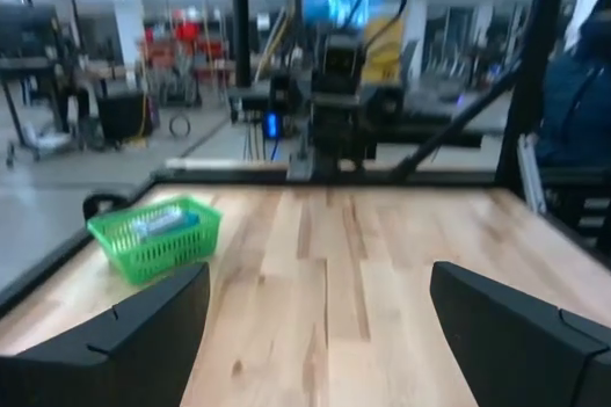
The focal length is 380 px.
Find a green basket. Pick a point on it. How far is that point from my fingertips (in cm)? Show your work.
Where the fingertips would meet: pixel (323, 275), depth ≈ 11.0 cm
Green basket: pixel (147, 257), depth ≈ 46.9 cm
Ahead = object depth - fingertip depth = 46.9 - 11.0 = 35.9 cm
Right of the fingertips ≈ -18.6 cm
Down from the fingertips ≈ 4.1 cm
Total distance = √(ahead² + right² + down²) = √(35.9² + (-18.6)² + 4.1²) = 40.6 cm
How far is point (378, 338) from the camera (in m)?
0.378
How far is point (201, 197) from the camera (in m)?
0.736
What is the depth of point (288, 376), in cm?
33.6
